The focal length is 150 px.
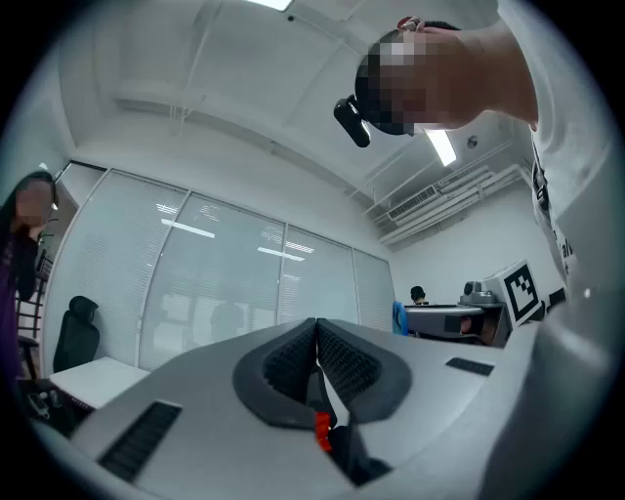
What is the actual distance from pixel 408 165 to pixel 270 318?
2.696m

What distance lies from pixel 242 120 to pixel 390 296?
3183 millimetres

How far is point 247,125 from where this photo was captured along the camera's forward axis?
4.457ft

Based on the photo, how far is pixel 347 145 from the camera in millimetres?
1728

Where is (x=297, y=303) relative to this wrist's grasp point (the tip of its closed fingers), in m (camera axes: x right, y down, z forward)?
(-0.167, 0.457, 1.193)

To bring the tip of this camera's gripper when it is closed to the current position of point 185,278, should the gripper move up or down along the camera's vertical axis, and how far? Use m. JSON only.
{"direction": "down", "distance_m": 0.175}

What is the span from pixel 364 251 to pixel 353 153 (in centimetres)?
144.0

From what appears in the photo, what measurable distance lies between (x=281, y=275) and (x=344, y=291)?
777 millimetres

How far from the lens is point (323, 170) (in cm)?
217.5

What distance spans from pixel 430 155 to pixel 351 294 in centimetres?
229.7

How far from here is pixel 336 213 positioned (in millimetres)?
2170

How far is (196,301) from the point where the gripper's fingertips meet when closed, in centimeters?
118.9

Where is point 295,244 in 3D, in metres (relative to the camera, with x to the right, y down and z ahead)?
(-0.204, -0.033, 1.549)

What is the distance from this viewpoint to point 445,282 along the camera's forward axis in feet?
5.924

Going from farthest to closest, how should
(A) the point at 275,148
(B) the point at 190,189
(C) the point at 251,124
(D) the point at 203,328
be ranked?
(A) the point at 275,148 > (C) the point at 251,124 > (B) the point at 190,189 > (D) the point at 203,328

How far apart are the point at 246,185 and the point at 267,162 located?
21.83 inches

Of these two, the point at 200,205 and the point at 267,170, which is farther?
the point at 267,170

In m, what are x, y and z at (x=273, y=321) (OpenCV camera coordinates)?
(-0.338, 0.615, 1.127)

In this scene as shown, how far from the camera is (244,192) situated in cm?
141.4

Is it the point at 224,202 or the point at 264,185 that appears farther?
the point at 264,185

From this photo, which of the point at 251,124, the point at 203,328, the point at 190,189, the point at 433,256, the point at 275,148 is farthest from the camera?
the point at 433,256

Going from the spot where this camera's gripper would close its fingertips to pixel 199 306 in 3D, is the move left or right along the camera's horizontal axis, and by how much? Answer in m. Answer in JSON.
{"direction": "left", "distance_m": 0.835}

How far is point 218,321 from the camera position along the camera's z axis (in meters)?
0.899

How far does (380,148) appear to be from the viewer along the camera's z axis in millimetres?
1736

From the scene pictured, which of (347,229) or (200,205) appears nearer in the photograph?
(200,205)

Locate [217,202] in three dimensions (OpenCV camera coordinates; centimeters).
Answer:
(-91.9, -42.7, 121.6)

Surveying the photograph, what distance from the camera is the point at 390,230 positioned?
272.5cm
